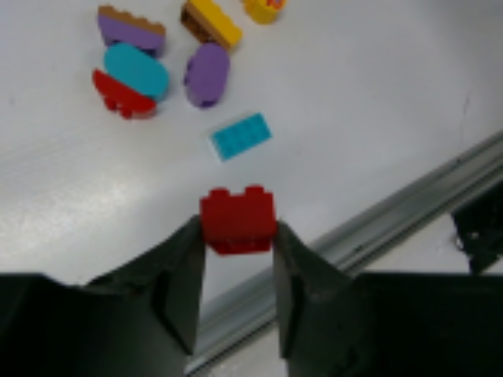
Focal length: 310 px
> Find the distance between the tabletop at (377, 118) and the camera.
17 inches.
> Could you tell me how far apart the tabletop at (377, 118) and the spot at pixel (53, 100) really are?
It comes to 16 inches.
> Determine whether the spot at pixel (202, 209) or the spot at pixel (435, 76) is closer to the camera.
The spot at pixel (202, 209).
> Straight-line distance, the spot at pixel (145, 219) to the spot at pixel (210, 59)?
The distance is about 7 inches.
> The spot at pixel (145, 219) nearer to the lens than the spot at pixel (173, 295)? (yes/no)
no
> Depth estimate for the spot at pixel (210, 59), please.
Close to 13 inches.
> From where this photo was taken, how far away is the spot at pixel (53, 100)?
12 inches or so.
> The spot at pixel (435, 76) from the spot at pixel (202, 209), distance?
Roughly 19 inches.
